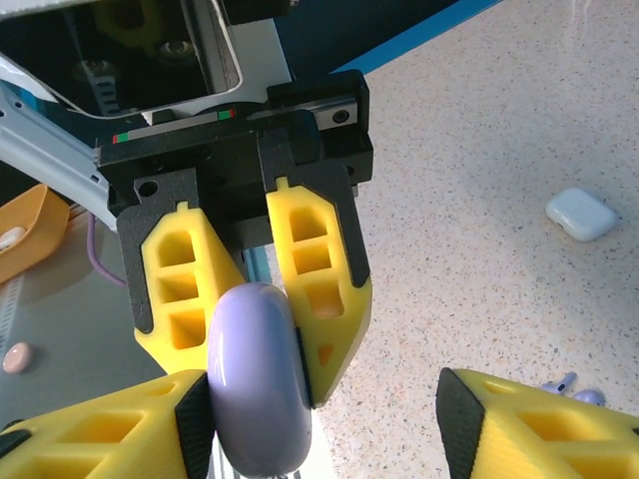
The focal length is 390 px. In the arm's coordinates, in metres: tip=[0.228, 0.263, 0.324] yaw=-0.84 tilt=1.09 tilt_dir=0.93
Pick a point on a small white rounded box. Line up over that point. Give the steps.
Small white rounded box: at (575, 210)
Going straight down, the gripper lands at: (326, 388)
Offset right in the image: about 0.164 m
Offset up in the image: about 0.224 m
Image right, in the arm's axes = (cos(yaw), sin(yaw)) = (cos(-0.84), sin(-0.84)) = (0.667, -0.745)
Image up, in the arm's axes = (-sin(yaw), cos(yaw)) = (0.745, 0.667)
Move = offset right * image right + offset up * image up = 0.164 * (0.667, -0.745) + 0.224 * (0.745, 0.667) = (0.276, 0.027) m
Target = tip + move = (0.228, 0.263) + (0.276, 0.027) = (0.504, 0.290) m
Length of the move = sqrt(0.276^2 + 0.027^2) = 0.277 m
Already lined up (within 0.02 m)? 0.277 >= 0.02, so no
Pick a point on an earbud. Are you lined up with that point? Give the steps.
Earbud: at (591, 393)
Going straight down, the gripper lands at: (326, 388)
Offset right in the image: about 0.120 m
Offset up in the image: about 0.052 m
Image right, in the arm's axes = (cos(yaw), sin(yaw)) = (cos(-0.84), sin(-0.84)) = (0.667, -0.745)
Image up, in the arm's axes = (-sin(yaw), cos(yaw)) = (0.745, 0.667)
Move = offset right * image right + offset up * image up = 0.120 * (0.667, -0.745) + 0.052 * (0.745, 0.667) = (0.119, -0.055) m
Target = tip + move = (0.228, 0.263) + (0.119, -0.055) = (0.347, 0.208) m
Length of the move = sqrt(0.119^2 + (-0.055)^2) = 0.131 m
Lined up (within 0.02 m)? 0.131 >= 0.02, so no
